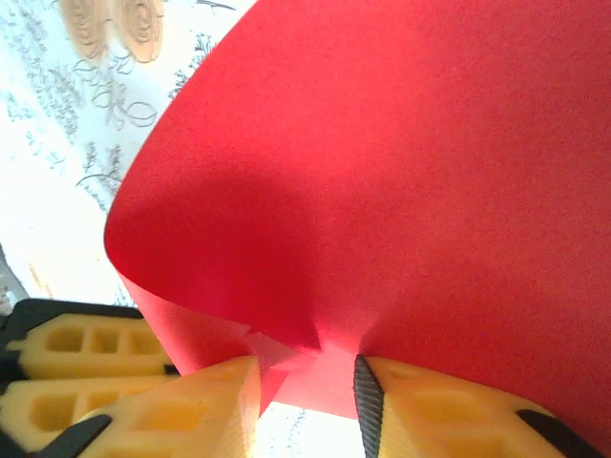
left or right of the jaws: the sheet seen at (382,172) I'm going with right.
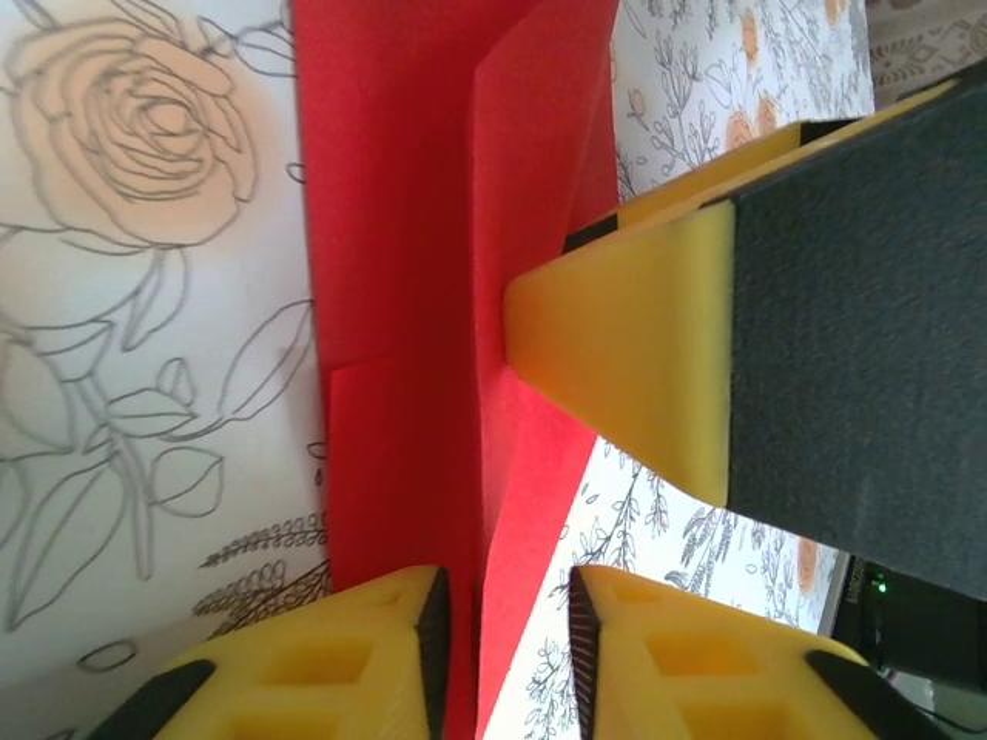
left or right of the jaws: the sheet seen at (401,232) I'm going with left.
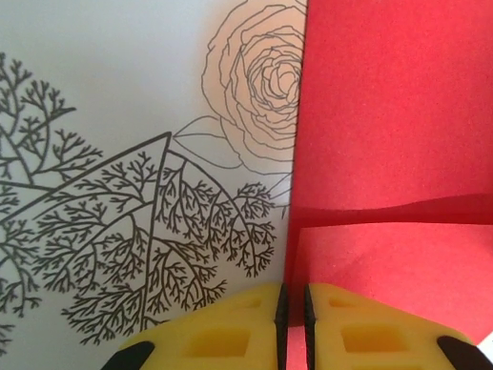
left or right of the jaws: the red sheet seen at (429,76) I'm going with right.
